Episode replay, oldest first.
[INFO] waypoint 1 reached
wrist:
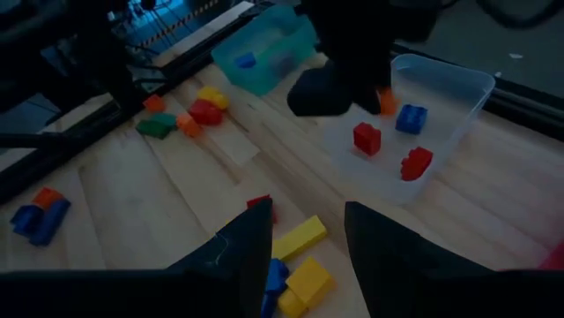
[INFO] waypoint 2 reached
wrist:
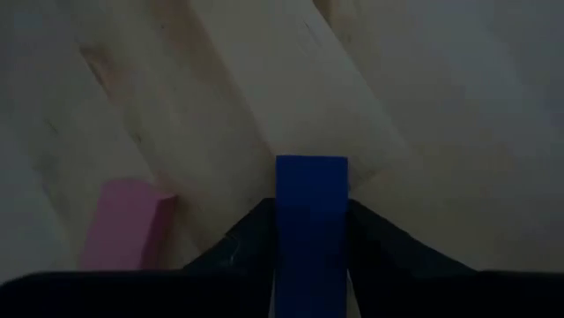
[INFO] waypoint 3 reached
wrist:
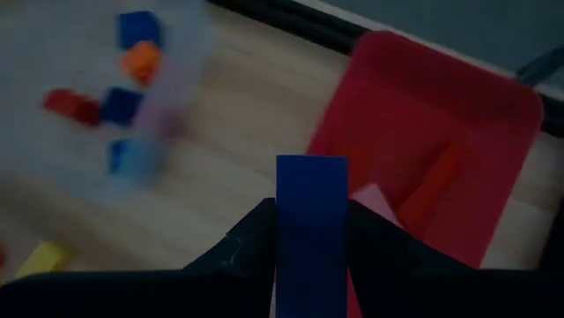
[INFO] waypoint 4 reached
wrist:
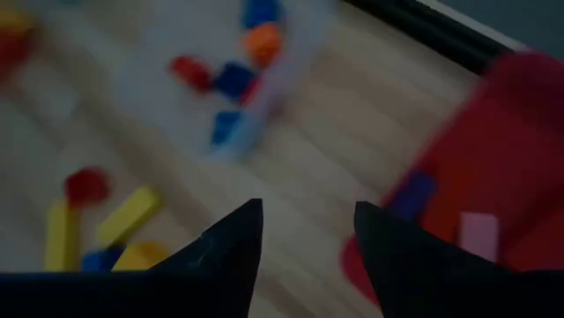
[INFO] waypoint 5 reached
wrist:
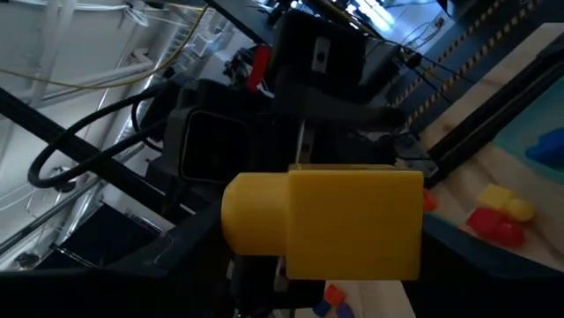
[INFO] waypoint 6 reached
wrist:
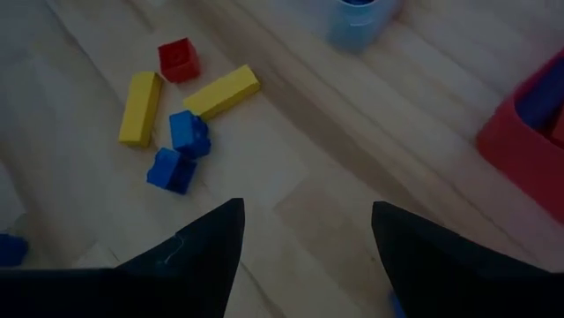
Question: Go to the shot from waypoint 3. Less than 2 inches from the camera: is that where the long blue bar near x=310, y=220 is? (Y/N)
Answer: N.

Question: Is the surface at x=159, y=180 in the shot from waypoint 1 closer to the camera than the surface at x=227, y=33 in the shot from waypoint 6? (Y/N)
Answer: N.

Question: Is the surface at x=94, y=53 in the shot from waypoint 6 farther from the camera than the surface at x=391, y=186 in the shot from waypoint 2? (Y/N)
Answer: Y.

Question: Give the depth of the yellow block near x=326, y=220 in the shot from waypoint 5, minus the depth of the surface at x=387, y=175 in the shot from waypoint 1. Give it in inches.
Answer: -11.1

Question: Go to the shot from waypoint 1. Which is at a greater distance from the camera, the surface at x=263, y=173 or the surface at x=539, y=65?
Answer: surface at x=539, y=65

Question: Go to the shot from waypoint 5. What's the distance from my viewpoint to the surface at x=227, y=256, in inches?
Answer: 3.7

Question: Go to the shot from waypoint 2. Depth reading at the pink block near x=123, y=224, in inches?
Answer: 3.9

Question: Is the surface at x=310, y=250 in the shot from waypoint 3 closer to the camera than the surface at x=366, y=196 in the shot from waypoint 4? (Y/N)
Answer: Y.

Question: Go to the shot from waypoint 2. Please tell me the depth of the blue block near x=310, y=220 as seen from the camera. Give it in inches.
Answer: 3.7

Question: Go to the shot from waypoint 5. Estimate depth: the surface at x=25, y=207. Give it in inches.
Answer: 145.0

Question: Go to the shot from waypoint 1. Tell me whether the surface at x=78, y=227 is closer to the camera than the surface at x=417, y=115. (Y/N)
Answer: N.

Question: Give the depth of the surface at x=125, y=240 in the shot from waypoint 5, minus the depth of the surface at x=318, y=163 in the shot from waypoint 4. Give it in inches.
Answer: 87.5

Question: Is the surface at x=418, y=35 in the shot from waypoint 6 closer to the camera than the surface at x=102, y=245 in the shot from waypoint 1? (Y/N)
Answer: Y.

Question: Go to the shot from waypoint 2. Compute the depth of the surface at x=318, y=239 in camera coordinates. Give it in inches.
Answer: 3.7

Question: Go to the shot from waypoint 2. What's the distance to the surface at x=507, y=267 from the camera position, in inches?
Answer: 3.8

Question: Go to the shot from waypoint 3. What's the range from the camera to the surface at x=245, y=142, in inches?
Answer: 10.2

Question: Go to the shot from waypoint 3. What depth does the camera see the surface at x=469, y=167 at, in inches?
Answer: 8.9

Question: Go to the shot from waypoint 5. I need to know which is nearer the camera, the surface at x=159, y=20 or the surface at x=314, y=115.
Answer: surface at x=314, y=115

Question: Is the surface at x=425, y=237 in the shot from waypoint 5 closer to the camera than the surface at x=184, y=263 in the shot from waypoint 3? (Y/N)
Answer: Y.

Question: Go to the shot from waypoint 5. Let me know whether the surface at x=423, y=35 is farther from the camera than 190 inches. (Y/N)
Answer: N.

